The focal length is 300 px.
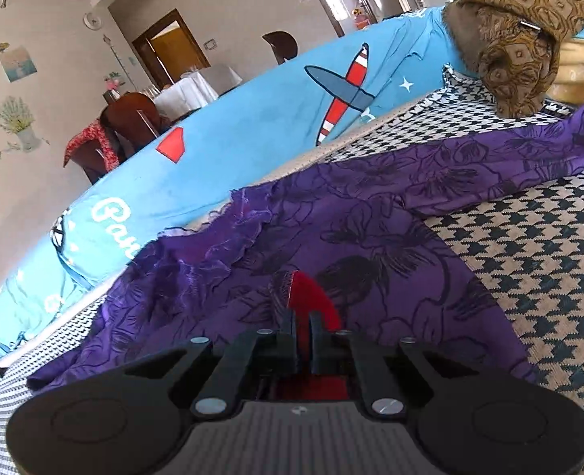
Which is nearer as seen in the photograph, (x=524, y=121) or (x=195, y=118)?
(x=524, y=121)

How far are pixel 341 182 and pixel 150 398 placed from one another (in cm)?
32.1

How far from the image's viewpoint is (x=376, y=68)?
45.2 centimetres

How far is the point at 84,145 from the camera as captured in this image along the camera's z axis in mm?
1389

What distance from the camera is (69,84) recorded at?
66.70 inches

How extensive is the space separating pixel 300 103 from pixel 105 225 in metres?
0.421

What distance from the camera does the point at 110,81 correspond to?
216.9 centimetres

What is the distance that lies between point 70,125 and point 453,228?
2.447m

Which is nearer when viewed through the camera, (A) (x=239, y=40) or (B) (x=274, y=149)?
(B) (x=274, y=149)

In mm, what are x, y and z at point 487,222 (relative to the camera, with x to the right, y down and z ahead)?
(165, -14, 216)

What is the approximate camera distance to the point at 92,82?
1961mm

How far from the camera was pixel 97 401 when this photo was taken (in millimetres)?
49

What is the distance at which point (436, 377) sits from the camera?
6.2 cm

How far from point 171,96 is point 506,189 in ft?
6.405

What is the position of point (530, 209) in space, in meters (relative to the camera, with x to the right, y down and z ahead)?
(0.202, -0.026, 0.196)

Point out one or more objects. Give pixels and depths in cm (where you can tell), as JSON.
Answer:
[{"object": "houndstooth cover", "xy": [537, 257], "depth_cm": 16.5}, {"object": "brown patterned cloth", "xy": [517, 27]}, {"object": "purple garment", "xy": [376, 257], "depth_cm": 23.3}, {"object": "blue printed sheet", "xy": [255, 128], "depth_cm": 47.4}, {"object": "frilled neckline", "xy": [231, 241], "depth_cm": 37.4}]

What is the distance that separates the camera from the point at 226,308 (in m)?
0.285

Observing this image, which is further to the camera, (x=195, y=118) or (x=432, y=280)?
(x=195, y=118)
